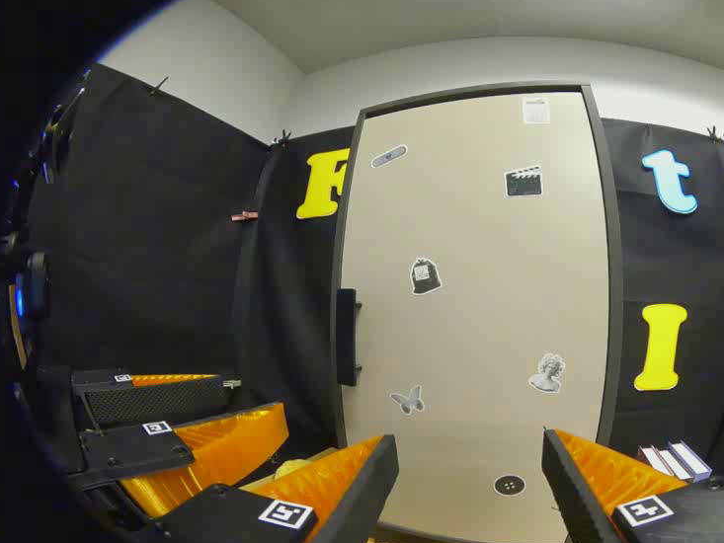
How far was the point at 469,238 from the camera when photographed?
31.9 cm

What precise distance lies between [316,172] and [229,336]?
2.489ft

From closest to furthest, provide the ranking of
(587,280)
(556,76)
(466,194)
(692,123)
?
(587,280), (466,194), (692,123), (556,76)

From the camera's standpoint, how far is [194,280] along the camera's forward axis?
97.5 centimetres

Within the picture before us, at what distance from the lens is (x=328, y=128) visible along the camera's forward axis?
139.8 cm

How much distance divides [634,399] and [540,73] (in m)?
1.496

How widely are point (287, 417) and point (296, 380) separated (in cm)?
17.3

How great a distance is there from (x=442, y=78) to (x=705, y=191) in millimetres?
1220

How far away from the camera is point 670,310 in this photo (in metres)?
0.569

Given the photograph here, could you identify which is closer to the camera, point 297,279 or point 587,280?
point 587,280

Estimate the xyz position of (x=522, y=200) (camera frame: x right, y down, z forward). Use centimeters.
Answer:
(16.1, -8.7, 29.0)

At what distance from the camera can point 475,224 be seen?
0.316m

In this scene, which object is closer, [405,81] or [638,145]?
[638,145]

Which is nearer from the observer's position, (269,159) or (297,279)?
(297,279)

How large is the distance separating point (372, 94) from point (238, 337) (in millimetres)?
1340

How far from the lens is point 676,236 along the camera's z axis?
58.2cm

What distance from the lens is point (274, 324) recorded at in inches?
42.88

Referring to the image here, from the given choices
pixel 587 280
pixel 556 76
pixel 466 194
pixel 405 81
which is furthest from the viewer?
pixel 405 81

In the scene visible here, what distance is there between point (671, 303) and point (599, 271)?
0.724 metres

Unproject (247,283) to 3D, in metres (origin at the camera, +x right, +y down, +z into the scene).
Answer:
(-0.442, 0.044, 1.149)

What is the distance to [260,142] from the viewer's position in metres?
1.298

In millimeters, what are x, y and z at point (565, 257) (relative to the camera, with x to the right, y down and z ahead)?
(196, -19, 261)

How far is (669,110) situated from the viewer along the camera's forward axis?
2.060 ft
